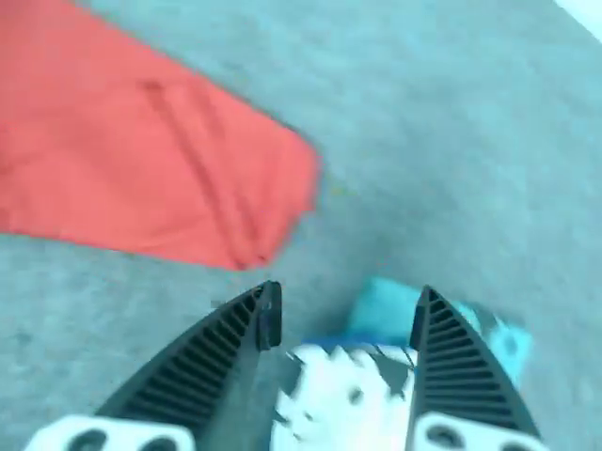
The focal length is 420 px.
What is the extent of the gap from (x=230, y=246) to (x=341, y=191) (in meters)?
0.088

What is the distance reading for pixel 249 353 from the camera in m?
0.110

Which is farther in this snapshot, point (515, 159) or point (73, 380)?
point (515, 159)

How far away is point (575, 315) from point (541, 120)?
17.2cm

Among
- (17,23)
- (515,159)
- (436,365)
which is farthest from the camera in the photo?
(515,159)

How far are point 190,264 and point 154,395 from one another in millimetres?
194

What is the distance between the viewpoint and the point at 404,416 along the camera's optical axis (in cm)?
25.1

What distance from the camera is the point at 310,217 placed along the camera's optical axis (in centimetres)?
29.6

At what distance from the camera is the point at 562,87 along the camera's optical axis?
36.9cm

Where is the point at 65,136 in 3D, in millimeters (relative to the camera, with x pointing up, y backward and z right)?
(52, -248, -142)

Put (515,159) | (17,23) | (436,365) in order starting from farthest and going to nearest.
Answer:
(515,159), (17,23), (436,365)

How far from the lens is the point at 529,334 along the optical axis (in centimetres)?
33.1

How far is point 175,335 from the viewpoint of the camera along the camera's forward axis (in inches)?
10.50

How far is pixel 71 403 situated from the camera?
24.8 centimetres

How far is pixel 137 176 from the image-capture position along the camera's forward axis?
26.1 centimetres

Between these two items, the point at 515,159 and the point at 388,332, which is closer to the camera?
the point at 388,332

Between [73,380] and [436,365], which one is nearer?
[436,365]

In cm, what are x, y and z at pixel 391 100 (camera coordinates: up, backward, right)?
(9.4, -31.7, 6.1)

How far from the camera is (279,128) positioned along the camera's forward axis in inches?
11.39

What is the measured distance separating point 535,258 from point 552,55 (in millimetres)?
176

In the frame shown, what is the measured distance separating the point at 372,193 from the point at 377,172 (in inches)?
0.62

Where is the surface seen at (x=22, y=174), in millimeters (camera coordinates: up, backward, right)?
(29, -241, -163)

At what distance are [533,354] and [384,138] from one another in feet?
0.729
